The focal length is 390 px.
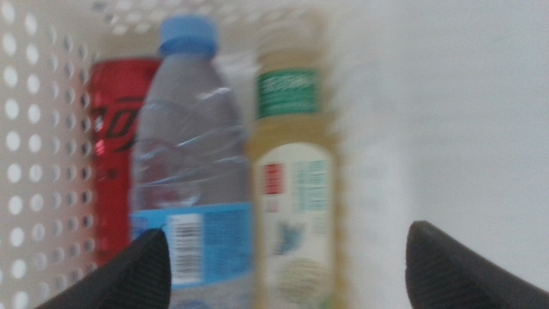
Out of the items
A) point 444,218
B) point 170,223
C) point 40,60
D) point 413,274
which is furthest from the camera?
point 444,218

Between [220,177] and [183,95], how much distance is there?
0.158ft

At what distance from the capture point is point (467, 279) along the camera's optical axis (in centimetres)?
8.5

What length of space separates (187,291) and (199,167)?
62 millimetres

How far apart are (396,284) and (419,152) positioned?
3.96 inches

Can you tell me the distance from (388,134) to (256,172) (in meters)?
0.121

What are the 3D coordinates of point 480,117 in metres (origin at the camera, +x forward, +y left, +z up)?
(0.294, -0.152, 0.030)

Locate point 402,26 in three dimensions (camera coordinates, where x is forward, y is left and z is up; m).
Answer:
(0.297, -0.094, 0.100)

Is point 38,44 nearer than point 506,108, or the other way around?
point 38,44

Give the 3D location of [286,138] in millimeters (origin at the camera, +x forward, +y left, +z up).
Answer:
(227, -5, 11)

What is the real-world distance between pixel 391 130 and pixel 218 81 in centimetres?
14.3

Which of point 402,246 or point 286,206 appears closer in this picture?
point 286,206

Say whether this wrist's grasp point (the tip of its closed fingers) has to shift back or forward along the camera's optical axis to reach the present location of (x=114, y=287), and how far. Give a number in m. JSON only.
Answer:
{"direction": "back", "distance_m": 0.036}

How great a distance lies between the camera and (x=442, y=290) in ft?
0.317

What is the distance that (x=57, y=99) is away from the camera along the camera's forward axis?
226 millimetres

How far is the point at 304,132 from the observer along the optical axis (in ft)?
0.744

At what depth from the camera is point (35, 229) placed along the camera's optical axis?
0.203 meters

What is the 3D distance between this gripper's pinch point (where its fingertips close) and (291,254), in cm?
10.4

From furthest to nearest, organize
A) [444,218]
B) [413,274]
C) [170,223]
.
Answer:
[444,218], [170,223], [413,274]

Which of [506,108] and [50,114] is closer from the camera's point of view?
[50,114]

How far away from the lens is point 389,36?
0.297 meters

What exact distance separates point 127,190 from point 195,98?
8.9cm

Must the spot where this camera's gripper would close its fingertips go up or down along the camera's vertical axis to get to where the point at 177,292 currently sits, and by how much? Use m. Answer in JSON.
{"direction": "down", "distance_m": 0.038}

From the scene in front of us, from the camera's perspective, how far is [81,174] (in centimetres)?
24.7

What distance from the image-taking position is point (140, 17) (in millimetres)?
258

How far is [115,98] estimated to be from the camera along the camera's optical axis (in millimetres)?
255

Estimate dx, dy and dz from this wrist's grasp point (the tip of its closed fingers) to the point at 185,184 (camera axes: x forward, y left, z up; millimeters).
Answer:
(79, 51, 14)
